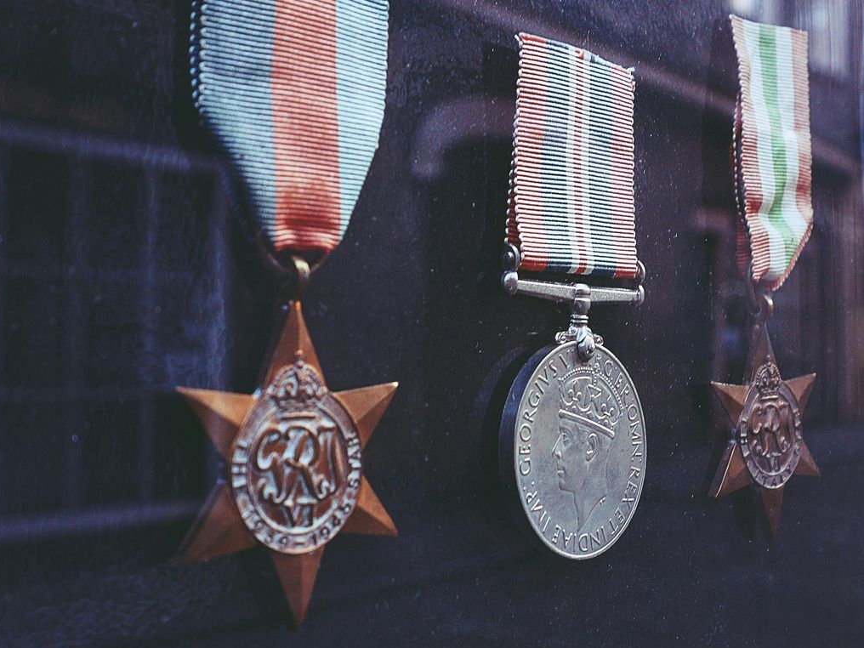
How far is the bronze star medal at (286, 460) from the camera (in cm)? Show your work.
Edge pixels: (294, 299), (296, 622)
Physical size ≈ 4.5 cm
Apparent size = √((296 − 294)² + (622 − 299)²) = 323 px
Focal length ≈ 1600 px
Distance = focal length × physical size / apparent size = 1600 × 4.5 / 323 = 22.3 cm
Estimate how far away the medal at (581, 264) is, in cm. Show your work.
Edge pixels: (574, 46), (571, 560)
Physical size ≈ 8.5 cm
Apparent size = √((574 − 571)² + (560 − 46)²) = 514 px
Distance = focal length × physical size / apparent size = 1600 × 8.5 / 514 = 26.5 cm
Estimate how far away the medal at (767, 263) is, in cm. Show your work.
Edge pixels: (774, 25), (770, 533)
Physical size ≈ 9.8 cm
Apparent size = √((774 − 770)² + (533 − 25)²) = 508 px
Distance = focal length × physical size / apparent size = 1600 × 9.8 / 508 = 30.9 cm
